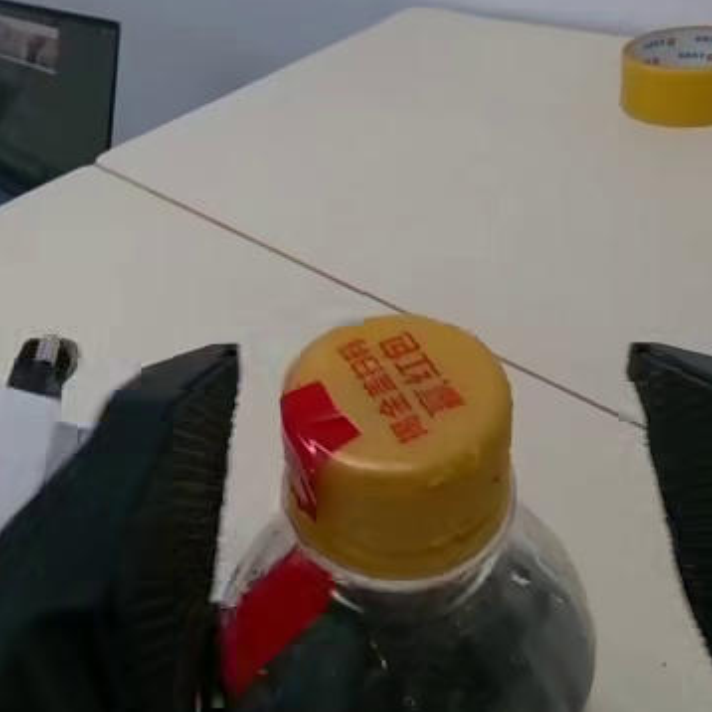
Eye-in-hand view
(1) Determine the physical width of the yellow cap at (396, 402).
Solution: about 2.5 cm
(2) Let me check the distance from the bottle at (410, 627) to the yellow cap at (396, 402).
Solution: about 3.2 cm
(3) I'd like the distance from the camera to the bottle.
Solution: about 9.9 cm
